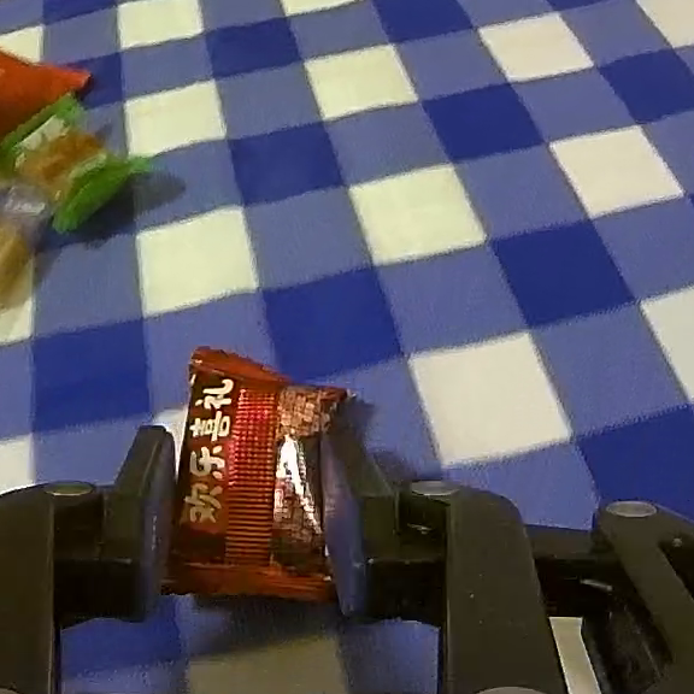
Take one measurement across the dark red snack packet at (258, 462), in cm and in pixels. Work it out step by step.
Real span ~ 3.9 cm
Opposite edges: (249, 595), (265, 368)
Apparent span = sqrt((265 - 249)**2 + (595 - 368)**2) = 228 px
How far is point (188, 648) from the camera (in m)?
0.15
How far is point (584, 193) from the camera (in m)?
0.21
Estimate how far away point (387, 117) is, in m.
0.24
